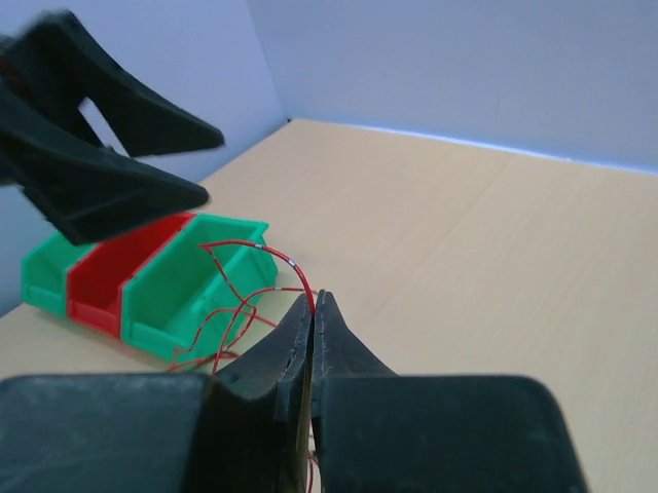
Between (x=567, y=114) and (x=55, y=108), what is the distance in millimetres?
578

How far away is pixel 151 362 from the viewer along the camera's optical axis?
46.8 centimetres

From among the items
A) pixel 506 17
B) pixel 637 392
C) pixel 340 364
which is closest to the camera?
pixel 340 364

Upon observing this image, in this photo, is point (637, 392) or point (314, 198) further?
point (314, 198)

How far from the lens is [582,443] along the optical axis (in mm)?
302

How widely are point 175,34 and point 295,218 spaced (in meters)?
0.43

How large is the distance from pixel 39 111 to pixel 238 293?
26.9 cm

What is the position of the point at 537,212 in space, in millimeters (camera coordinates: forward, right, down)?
(500, 255, -46)

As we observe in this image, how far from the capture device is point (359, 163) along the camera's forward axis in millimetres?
697

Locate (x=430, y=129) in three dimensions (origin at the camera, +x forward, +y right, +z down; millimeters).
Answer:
(710, 174, -210)

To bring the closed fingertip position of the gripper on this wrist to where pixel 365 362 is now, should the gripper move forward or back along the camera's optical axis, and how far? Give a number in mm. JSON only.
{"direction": "back", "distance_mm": 66}

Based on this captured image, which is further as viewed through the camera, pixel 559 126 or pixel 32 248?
pixel 32 248

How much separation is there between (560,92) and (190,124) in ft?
1.59

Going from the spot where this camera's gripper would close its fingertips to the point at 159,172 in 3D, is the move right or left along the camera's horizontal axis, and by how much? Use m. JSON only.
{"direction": "left", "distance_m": 0.099}

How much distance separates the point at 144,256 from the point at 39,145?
0.40 meters

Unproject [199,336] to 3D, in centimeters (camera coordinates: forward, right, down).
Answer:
(41.4, -13.4, 8.9)

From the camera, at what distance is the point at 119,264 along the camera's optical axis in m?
0.55

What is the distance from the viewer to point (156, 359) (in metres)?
0.47

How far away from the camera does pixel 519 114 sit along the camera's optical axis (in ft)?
1.92

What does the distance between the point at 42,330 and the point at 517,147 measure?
743 mm

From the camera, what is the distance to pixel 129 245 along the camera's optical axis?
21.93 inches

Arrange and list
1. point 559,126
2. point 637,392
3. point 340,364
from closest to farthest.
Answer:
point 340,364, point 637,392, point 559,126

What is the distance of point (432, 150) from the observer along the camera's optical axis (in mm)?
673

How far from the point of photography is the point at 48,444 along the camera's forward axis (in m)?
0.03

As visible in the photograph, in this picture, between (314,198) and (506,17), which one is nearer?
(506,17)

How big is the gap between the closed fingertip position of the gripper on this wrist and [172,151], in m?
0.21

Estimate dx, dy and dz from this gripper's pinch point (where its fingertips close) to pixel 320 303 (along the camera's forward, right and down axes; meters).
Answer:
(-0.021, 0.002, -0.002)
